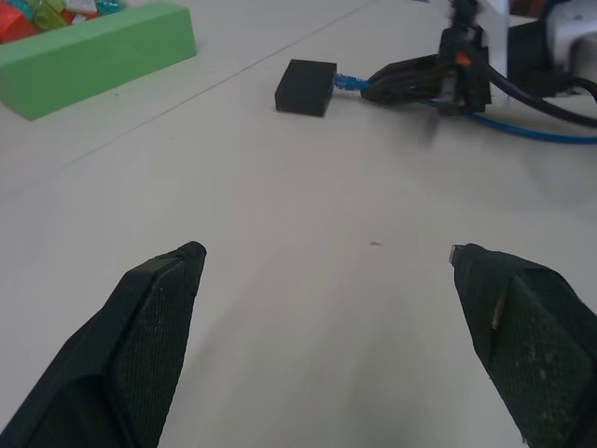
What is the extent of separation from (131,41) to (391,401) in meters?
0.37

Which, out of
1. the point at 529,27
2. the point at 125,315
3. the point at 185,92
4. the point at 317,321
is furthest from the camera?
the point at 185,92

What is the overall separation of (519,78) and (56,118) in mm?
371

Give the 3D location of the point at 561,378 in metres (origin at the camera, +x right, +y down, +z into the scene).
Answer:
(0.044, 0.026, 0.060)

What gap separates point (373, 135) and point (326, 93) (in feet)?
0.19

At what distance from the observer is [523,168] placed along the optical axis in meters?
0.27

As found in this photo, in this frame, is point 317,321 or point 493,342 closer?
point 493,342

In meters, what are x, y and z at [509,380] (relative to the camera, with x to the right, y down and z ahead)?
(0.043, 0.031, 0.074)

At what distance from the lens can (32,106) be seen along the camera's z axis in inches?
12.29

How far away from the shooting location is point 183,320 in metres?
0.09

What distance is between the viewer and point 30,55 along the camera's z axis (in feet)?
0.98

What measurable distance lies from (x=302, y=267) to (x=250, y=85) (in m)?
0.23

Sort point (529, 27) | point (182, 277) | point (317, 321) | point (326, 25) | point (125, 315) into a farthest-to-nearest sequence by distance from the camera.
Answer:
point (326, 25), point (529, 27), point (317, 321), point (182, 277), point (125, 315)

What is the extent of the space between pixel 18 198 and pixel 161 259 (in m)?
0.22

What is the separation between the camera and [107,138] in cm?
29.3

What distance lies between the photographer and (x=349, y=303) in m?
0.18

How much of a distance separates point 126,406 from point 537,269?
0.261ft

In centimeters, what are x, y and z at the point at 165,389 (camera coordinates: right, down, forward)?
(-2.8, 3.4, 7.5)

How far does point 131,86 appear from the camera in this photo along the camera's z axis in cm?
36.0

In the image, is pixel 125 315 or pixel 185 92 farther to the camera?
pixel 185 92

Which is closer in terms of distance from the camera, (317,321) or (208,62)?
(317,321)

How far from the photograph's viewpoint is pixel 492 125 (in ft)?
1.00

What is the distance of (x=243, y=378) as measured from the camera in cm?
15.6
